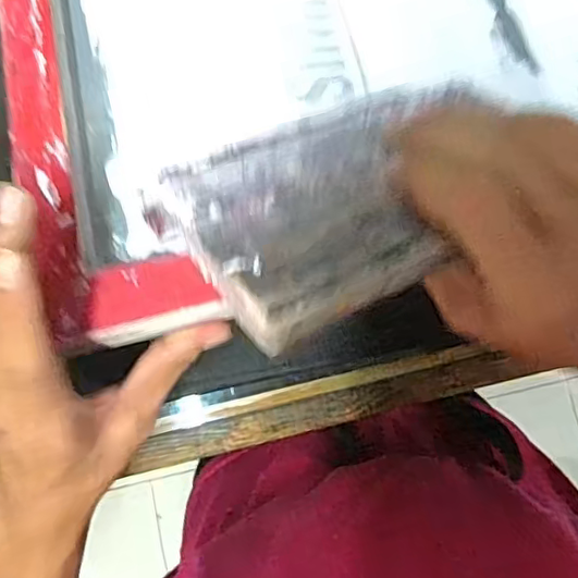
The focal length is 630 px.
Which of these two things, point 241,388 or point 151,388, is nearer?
point 151,388

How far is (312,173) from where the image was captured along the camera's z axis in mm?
242

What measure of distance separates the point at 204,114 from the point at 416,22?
142 millimetres

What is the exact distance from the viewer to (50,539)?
0.310 meters

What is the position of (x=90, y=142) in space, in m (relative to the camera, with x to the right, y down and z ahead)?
(-0.112, -0.085, 0.341)

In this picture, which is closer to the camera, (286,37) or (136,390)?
(136,390)

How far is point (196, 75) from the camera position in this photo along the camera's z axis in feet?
1.188

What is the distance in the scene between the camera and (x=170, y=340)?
0.309m

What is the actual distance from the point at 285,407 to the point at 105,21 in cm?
28.5

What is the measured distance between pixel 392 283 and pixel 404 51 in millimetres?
214

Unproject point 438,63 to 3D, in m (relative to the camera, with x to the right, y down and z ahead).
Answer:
(0.087, -0.136, 0.360)

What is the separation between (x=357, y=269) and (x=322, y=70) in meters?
0.201

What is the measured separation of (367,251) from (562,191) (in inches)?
2.81

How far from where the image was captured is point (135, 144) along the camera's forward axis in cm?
34.5

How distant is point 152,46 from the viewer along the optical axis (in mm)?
367

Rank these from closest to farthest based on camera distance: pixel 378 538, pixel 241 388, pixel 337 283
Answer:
pixel 337 283, pixel 378 538, pixel 241 388

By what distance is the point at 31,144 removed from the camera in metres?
0.310

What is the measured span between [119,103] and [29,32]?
0.061 meters

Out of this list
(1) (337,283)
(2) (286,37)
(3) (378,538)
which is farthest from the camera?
(2) (286,37)

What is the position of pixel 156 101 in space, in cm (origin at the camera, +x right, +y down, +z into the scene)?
(-7.9, -11.3, 35.5)

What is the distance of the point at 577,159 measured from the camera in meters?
0.222

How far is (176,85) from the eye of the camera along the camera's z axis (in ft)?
1.179
